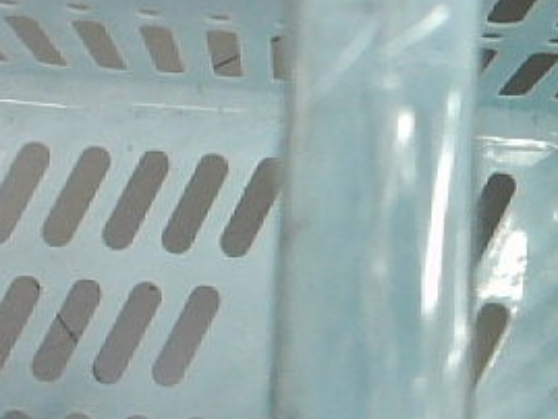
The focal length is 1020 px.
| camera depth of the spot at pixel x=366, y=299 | 76 millimeters. |
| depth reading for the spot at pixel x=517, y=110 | 310 millimeters. |
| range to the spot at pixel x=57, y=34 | 267 millimeters. |
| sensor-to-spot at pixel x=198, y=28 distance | 246 millimeters. |
